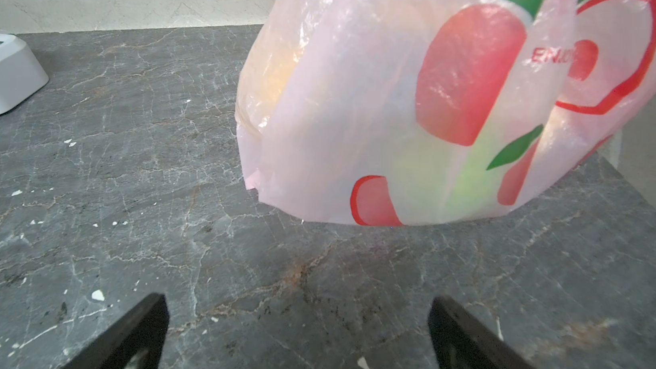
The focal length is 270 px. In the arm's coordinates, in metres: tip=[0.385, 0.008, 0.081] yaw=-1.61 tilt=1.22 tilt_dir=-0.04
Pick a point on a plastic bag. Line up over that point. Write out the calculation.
Plastic bag: pixel (475, 2)
Spot straight below the gripper: (297, 348)
Error right in the picture ≈ 0.062 m
Error up in the picture ≈ 0.070 m
Picture right, in the arm's axes = (cos(yaw), sin(yaw)) = (cos(-1.61), sin(-1.61)) = (-0.039, -0.999)
Picture up, in the arm's axes = (-sin(yaw), cos(yaw)) = (0.999, -0.039)
Move = error right * picture right + error up * picture up = 0.062 * (-0.039, -0.999) + 0.070 * (0.999, -0.039) = (0.068, -0.065) m
Goal = tip + move = (0.385, 0.008) + (0.068, -0.065) = (0.453, -0.057) m
Length of the move = sqrt(0.068^2 + (-0.065)^2) = 0.094 m
Lined up to begin with (within 0.02 m)? 0.094 >= 0.02, so no
